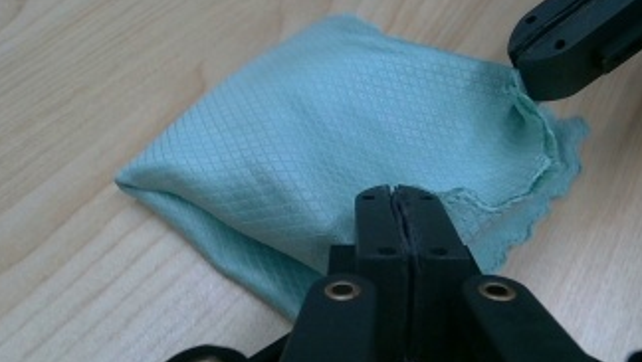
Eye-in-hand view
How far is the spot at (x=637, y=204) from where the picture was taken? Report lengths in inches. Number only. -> 5.9
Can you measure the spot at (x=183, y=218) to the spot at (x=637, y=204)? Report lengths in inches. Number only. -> 6.4
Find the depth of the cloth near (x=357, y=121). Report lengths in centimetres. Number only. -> 12.7
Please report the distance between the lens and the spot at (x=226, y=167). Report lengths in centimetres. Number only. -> 11.5
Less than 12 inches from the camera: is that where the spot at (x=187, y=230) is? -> Yes.
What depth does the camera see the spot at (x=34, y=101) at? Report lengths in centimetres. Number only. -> 17.7
